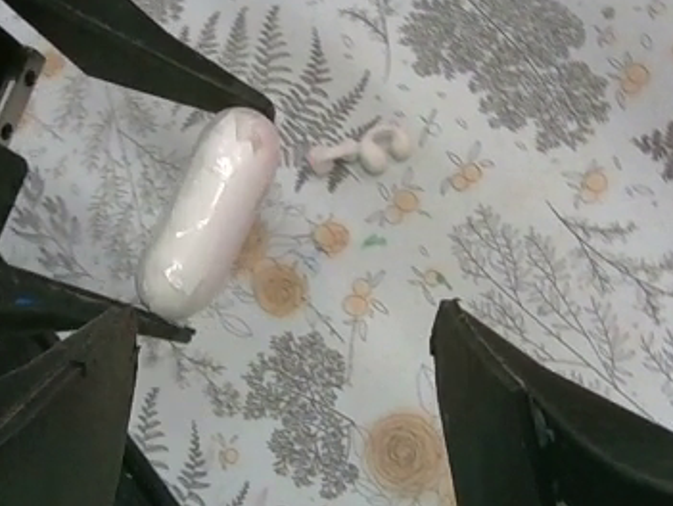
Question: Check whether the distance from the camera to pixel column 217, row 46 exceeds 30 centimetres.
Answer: Yep

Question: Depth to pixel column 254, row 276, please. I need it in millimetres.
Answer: Approx. 411 millimetres

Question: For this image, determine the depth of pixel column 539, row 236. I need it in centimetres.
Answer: Approx. 38.2 centimetres

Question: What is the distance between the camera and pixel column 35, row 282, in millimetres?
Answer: Approx. 200 millimetres

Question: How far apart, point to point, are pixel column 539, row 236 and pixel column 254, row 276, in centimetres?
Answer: Approx. 15.0 centimetres

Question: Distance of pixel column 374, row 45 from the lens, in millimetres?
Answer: Approx. 420 millimetres

